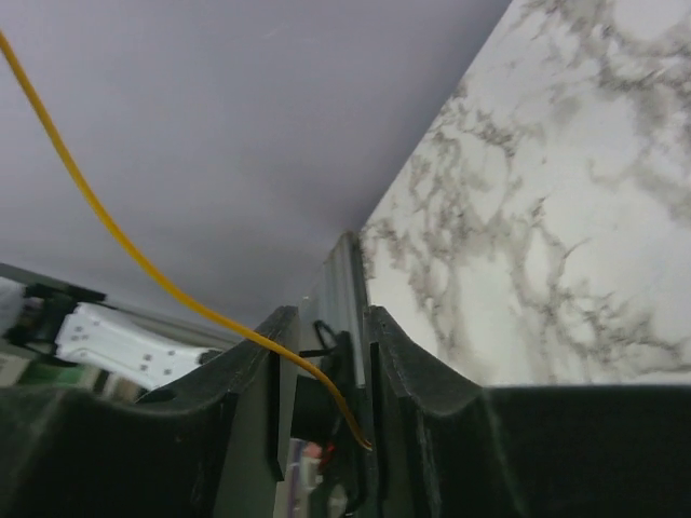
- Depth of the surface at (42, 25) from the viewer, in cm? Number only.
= 46.9
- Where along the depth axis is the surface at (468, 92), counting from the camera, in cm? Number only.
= 45.5
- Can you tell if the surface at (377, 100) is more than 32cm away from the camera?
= Yes.
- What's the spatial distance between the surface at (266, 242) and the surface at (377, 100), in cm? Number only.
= 27.3
